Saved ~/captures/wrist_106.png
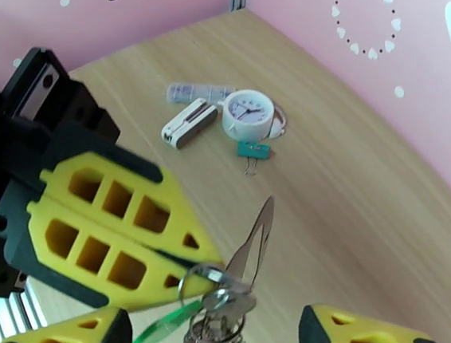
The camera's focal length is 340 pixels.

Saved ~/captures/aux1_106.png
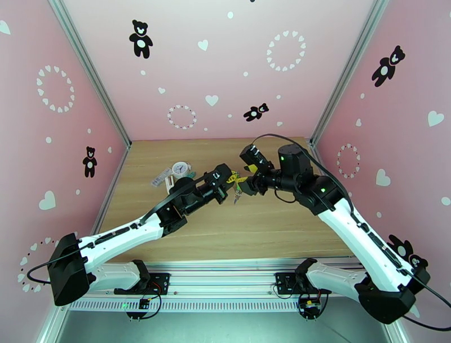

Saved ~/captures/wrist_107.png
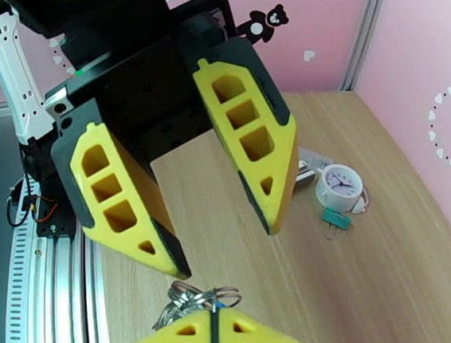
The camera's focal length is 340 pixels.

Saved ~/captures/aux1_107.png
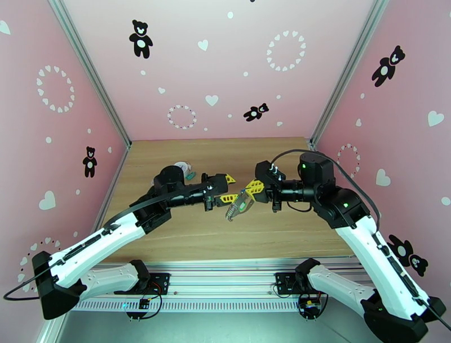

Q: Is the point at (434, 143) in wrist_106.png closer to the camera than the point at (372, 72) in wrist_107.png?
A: Yes
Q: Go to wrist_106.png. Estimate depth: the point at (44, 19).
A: 23.2 in
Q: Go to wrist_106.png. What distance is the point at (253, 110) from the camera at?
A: 22.4 in
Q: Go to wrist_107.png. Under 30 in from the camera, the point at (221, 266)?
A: Yes
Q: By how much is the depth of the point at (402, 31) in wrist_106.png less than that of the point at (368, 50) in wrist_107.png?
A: 13.9 in
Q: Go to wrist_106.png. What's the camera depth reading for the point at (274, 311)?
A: 16.3 in
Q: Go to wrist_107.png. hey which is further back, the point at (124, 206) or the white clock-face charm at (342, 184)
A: The white clock-face charm at (342, 184)
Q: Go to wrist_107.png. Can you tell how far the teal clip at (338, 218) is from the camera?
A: 22.8 in
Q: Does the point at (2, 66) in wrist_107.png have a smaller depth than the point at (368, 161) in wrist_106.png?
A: Yes
